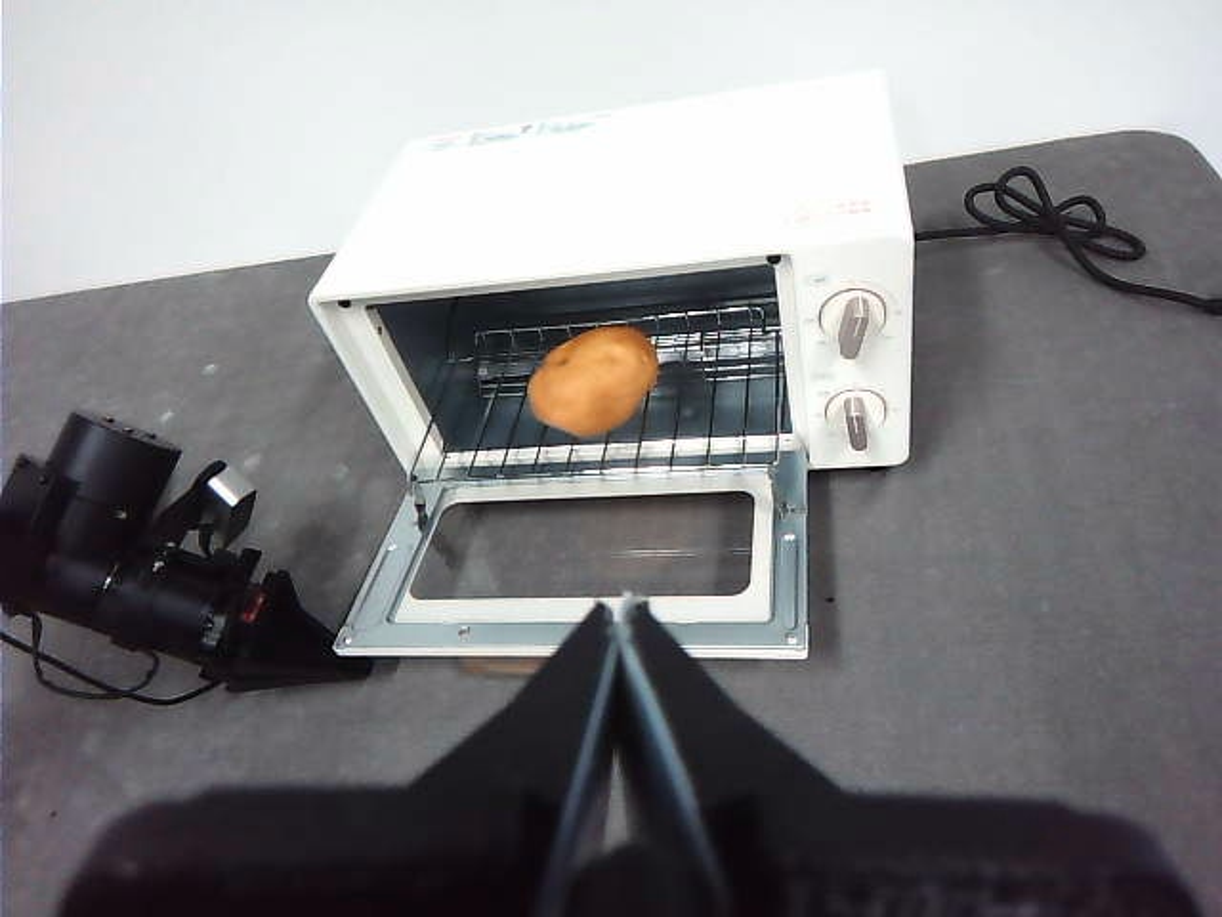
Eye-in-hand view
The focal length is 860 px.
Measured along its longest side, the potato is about 89 millimeters.
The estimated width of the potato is 62 millimeters.
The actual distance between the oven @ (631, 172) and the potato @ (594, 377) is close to 136 millimeters.
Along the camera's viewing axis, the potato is 535 millimeters out.
